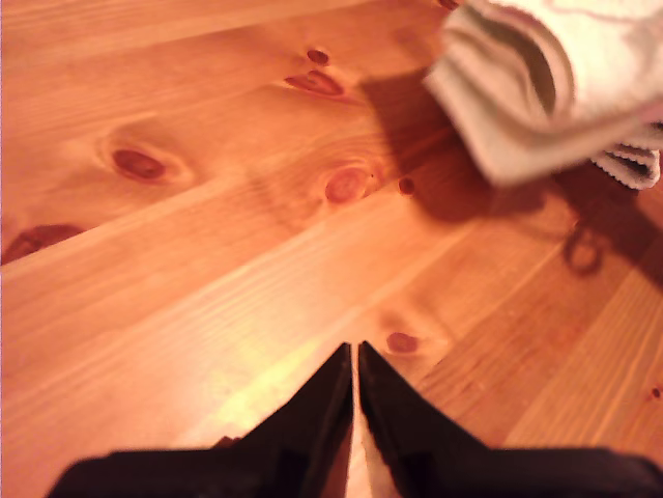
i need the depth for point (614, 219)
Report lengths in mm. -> Looks like 350 mm.
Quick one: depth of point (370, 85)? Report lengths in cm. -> It's about 32.1 cm away.
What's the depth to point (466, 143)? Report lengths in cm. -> Approximately 32.9 cm.
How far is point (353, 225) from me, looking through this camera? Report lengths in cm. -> The camera is 25.4 cm from point (353, 225).
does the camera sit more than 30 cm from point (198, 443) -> No
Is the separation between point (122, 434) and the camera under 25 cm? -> Yes
